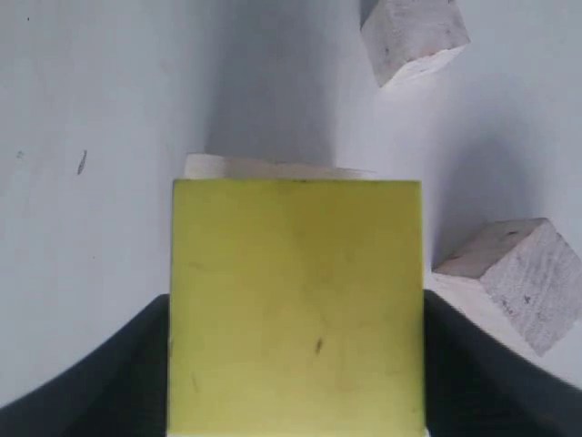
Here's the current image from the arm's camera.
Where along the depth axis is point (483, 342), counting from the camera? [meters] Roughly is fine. ~0.09 meters
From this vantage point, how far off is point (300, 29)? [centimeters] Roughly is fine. ~28 centimeters
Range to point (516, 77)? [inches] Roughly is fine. ~12 inches
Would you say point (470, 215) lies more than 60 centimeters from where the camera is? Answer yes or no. no
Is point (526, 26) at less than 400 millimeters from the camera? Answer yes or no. yes
